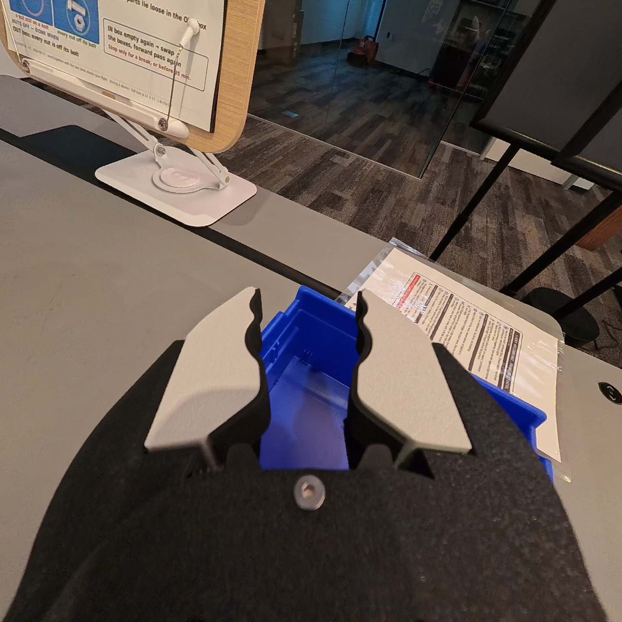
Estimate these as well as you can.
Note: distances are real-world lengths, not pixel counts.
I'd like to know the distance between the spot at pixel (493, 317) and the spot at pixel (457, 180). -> 9.0 feet.
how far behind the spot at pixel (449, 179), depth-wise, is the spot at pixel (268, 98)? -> 1.7 feet.
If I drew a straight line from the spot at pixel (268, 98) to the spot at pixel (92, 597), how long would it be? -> 12.8 feet.
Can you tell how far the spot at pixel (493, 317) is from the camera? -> 1.3 feet.
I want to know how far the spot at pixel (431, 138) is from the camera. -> 10.4 feet.
